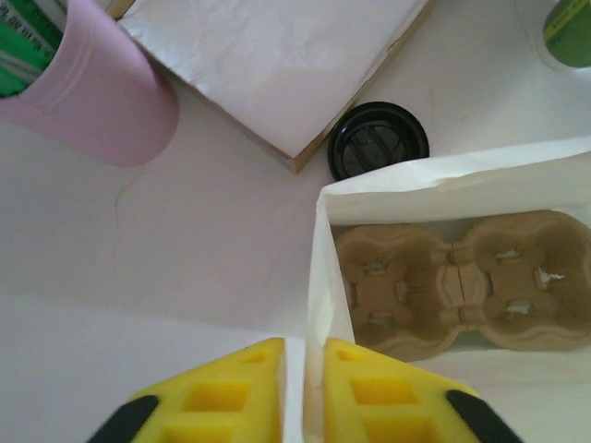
> Give the two-axis move, ignoring depth, that centers the gripper on the pink cup.
left: 13.6 centimeters, up: 4.1 centimeters
> In the left-right direction, how far is the black lid from the fingers?
right: 7.3 centimeters
> What's the forward offset of the black lid from the fingertips along the tool axis?
26.8 centimeters
